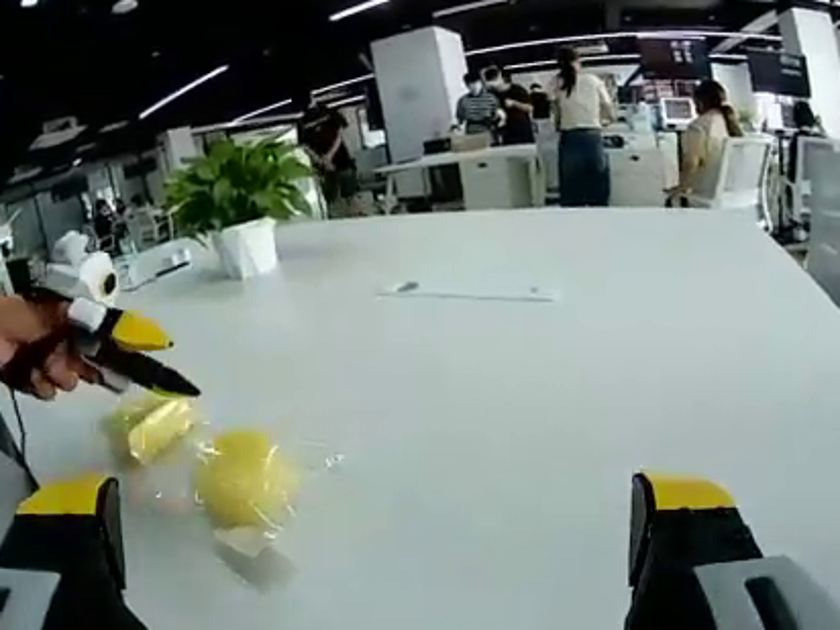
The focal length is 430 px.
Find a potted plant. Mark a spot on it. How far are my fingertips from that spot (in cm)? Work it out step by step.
Where the fingertips would meet: pixel (412, 469), depth: about 12.8 cm
Potted plant: pixel (225, 200), depth: about 84.3 cm
Ahead = object depth - fingertip depth = 84.3 - 12.8 = 71.5 cm
Right of the fingertips: about -32.5 cm
Down from the fingertips: about -25.0 cm
Total distance = sqrt(ahead^2 + right^2 + down^2) = sqrt(71.5^2 + (-32.5)^2 + (-25.0)^2) = 82.4 cm
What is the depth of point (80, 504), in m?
0.078
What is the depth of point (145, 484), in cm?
33.9
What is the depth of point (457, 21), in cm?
481.8
